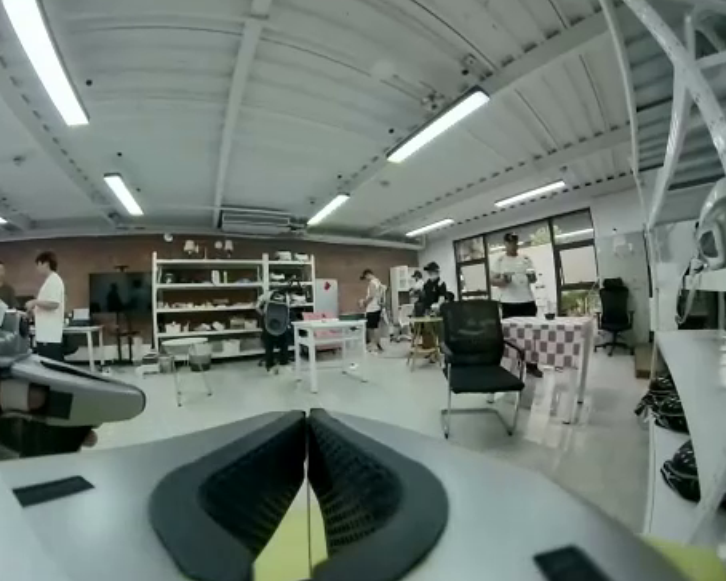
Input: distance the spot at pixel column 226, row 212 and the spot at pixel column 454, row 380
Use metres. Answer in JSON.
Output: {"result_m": 3.98}
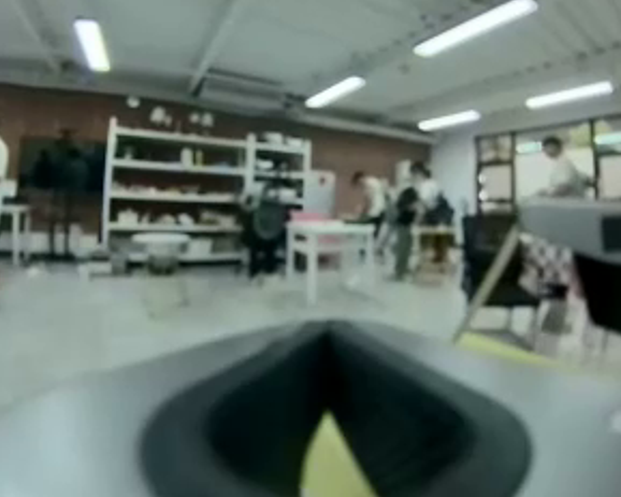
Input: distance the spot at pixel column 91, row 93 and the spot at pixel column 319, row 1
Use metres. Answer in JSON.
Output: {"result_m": 3.42}
